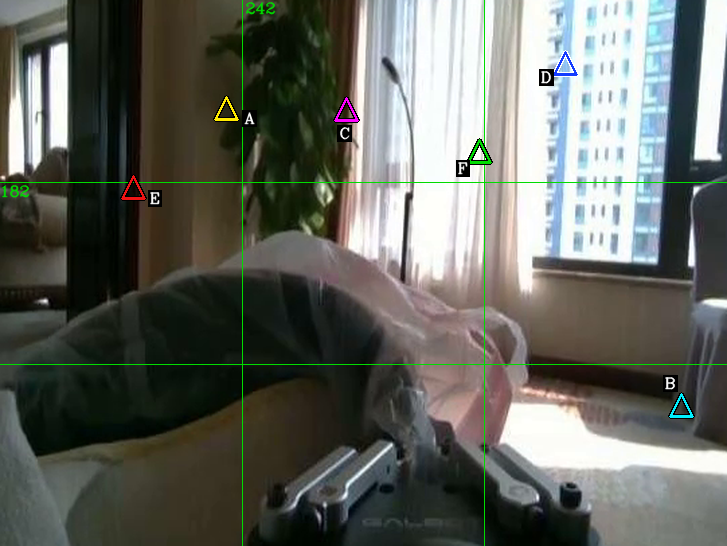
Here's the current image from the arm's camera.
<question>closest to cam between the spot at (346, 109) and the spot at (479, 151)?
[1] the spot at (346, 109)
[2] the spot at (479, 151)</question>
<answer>2</answer>
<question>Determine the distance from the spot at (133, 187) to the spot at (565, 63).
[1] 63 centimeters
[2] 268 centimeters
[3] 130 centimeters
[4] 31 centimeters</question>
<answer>2</answer>
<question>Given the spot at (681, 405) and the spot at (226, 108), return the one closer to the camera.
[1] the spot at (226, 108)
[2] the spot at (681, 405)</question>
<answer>2</answer>
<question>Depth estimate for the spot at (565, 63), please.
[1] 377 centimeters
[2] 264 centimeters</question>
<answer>2</answer>
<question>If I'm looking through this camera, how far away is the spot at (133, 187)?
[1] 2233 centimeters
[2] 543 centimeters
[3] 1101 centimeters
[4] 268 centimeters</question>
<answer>4</answer>
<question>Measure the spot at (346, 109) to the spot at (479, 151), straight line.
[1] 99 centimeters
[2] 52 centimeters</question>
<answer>1</answer>
